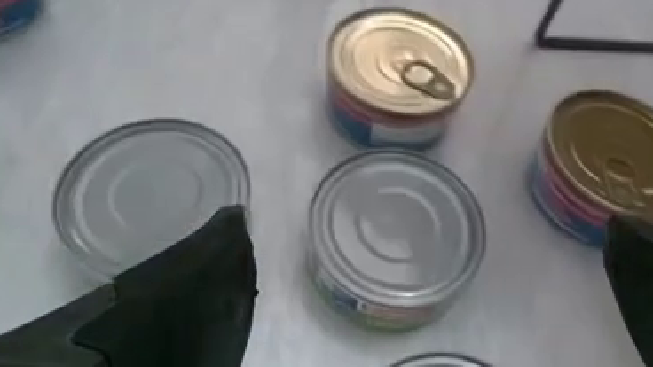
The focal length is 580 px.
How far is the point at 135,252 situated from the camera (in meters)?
0.262

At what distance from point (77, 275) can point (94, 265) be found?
0.038 meters

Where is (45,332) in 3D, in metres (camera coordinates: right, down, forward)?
(-0.030, 0.016, 0.066)

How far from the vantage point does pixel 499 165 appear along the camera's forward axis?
0.346 meters

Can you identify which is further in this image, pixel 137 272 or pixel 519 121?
pixel 519 121

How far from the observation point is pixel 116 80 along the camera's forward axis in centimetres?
36.0

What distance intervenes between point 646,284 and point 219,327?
0.067 metres

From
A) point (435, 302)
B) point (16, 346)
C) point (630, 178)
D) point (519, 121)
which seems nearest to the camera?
point (16, 346)

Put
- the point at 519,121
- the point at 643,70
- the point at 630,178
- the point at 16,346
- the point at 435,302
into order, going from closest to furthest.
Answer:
the point at 16,346 → the point at 435,302 → the point at 630,178 → the point at 519,121 → the point at 643,70

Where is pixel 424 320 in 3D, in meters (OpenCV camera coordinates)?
(0.047, 0.063, 0.272)

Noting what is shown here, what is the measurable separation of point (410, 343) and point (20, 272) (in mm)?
186

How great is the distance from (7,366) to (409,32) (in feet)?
1.043

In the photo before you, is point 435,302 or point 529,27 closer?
point 435,302

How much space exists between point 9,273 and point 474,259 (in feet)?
0.712

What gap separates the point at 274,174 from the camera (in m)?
0.330

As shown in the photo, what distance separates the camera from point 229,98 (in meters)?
0.359

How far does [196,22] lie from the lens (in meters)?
0.396

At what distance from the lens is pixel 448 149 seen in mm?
350

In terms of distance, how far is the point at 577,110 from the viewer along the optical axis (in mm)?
314

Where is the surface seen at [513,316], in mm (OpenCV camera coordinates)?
(96, 68, 292)

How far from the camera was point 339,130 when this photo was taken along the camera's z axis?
0.352 meters

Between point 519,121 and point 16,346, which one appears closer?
point 16,346

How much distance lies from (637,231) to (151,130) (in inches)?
9.83
